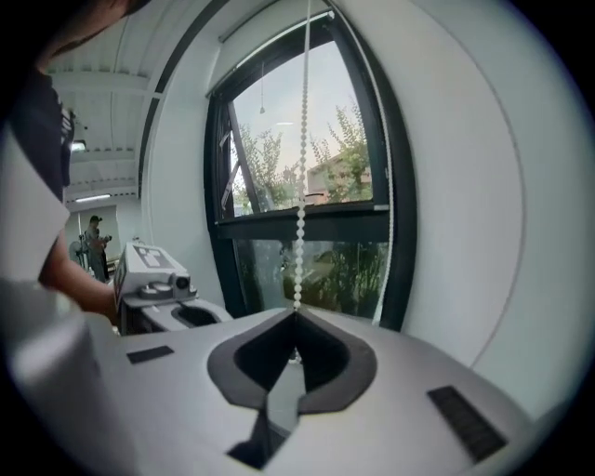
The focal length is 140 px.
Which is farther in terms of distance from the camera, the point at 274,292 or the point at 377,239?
the point at 274,292

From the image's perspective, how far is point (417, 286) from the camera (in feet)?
0.633

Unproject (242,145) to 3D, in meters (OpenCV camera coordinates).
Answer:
(-0.320, -0.522, 0.660)

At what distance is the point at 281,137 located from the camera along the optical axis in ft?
1.795

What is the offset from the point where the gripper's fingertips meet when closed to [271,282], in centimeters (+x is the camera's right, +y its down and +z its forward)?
(-16.1, 20.4, 70.7)

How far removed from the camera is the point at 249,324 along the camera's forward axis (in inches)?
2.97

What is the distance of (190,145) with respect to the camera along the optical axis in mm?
486

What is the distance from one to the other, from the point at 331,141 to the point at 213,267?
2.530ft

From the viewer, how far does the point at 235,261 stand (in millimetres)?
740

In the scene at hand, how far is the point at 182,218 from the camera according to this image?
50.6 cm

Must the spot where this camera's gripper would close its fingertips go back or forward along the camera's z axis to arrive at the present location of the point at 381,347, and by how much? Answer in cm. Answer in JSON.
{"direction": "back", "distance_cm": 5.8}

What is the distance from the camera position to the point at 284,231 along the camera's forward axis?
43.1 cm

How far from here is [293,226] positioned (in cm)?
41.0

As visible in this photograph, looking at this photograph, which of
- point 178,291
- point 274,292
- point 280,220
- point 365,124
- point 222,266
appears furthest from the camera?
point 274,292

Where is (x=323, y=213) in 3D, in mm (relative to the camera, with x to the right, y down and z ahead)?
(61, -67, 351)

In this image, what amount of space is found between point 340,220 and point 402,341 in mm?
306

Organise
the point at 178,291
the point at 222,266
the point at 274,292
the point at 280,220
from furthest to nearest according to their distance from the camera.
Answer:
the point at 274,292 → the point at 222,266 → the point at 280,220 → the point at 178,291

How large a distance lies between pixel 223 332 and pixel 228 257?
730 millimetres

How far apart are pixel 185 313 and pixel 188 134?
0.786 metres

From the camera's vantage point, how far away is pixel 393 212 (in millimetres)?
262

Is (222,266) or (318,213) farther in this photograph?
(222,266)

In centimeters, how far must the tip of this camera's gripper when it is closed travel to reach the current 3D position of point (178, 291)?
13.9

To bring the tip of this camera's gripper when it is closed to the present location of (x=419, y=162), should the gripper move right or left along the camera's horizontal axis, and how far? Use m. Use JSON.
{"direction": "right", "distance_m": 0.191}

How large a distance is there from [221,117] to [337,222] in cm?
83.1

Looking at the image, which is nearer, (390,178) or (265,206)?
(390,178)

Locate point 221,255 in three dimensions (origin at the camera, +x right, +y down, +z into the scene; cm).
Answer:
(-40.5, 8.1, 67.0)

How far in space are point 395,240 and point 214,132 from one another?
88.2 centimetres
